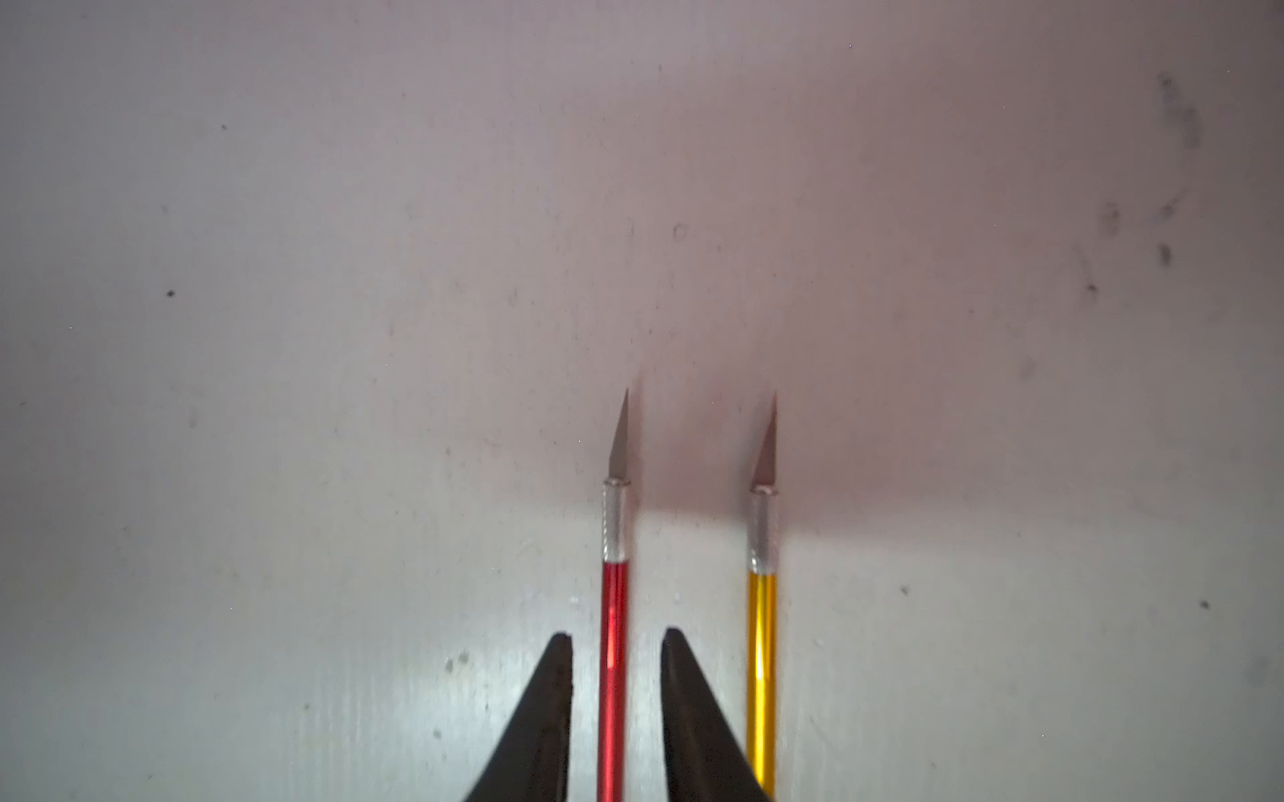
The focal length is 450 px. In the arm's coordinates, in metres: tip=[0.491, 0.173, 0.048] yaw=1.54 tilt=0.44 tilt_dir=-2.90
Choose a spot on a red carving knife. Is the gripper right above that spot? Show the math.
Red carving knife: pixel (613, 626)
Going straight down, the gripper lands at: (638, 584)
Offset right in the image ≈ -0.007 m
Offset up in the image ≈ -0.011 m
Image right, in the arm's axes = (cos(yaw), sin(yaw)) = (cos(1.54), sin(1.54)) = (0.031, 1.000)
Image up, in the arm's axes = (-sin(yaw), cos(yaw)) = (-1.000, 0.031)
Move = offset right × image right + offset up × image up = -0.007 × (0.031, 1.000) + (-0.011) × (-1.000, 0.031) = (0.011, -0.007) m
Target = tip + move = (0.491, 0.173) + (0.011, -0.007) = (0.502, 0.166) m
Distance to move = √(0.011² + (-0.007)²) = 0.013 m
Lined up (within 0.02 m)? 0.013 < 0.02, so yes
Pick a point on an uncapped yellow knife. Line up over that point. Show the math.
Uncapped yellow knife: pixel (764, 646)
Going straight down, the gripper lands at: (638, 584)
Offset right in the image ≈ 0.035 m
Offset up in the image ≈ -0.013 m
Image right, in the arm's axes = (cos(yaw), sin(yaw)) = (cos(1.54), sin(1.54)) = (0.031, 1.000)
Image up, in the arm's axes = (-sin(yaw), cos(yaw)) = (-1.000, 0.031)
Move = offset right × image right + offset up × image up = 0.035 × (0.031, 1.000) + (-0.013) × (-1.000, 0.031) = (0.014, 0.035) m
Target = tip + move = (0.491, 0.173) + (0.014, 0.035) = (0.505, 0.208) m
Distance to move = √(0.014² + 0.035²) = 0.038 m
Already lined up (within 0.02 m)? 0.038 ≥ 0.02, so no
